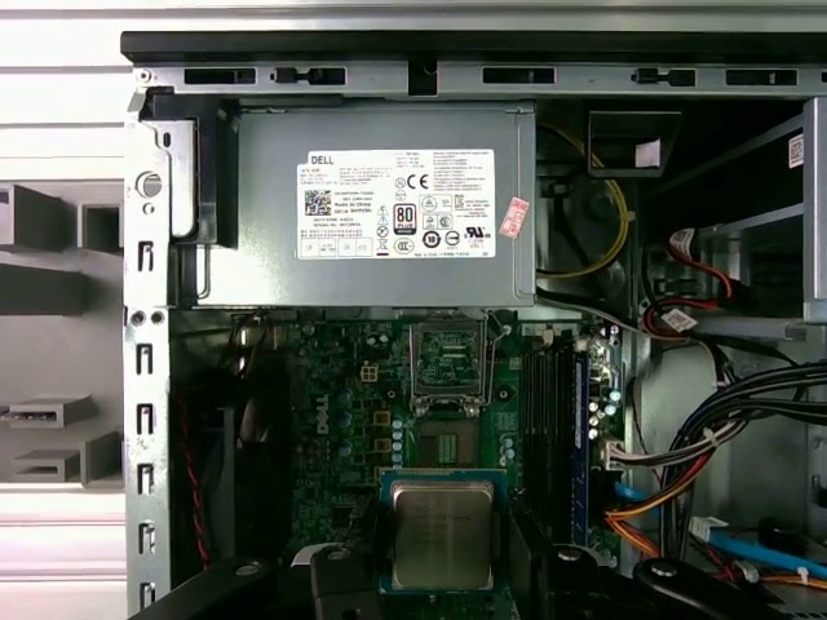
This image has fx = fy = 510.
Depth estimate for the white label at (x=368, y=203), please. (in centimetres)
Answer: 20.0
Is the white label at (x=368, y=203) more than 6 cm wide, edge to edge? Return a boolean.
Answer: false
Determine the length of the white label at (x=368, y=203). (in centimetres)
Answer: 7.7
